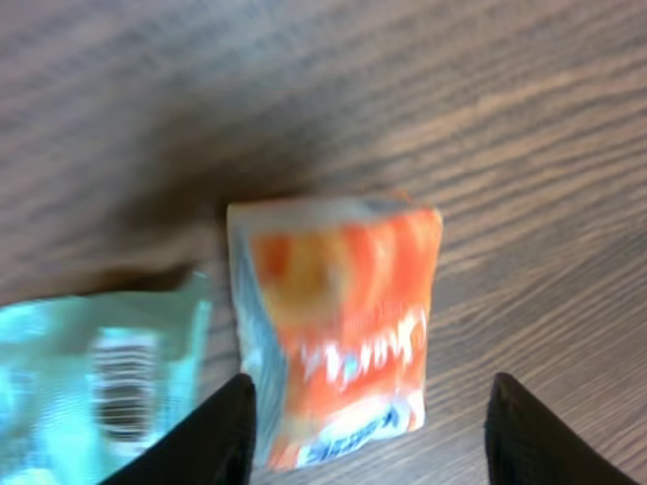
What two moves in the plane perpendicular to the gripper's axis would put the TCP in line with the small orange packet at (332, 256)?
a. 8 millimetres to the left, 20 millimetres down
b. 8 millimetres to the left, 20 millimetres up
b
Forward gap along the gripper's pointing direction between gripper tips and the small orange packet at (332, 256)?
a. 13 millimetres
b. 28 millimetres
b
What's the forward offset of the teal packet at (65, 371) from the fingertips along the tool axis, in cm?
1.2 centimetres
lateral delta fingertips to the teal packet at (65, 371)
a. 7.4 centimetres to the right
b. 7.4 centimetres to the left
b
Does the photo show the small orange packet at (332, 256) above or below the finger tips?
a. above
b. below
a
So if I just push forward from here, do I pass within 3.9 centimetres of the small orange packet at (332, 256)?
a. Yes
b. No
a
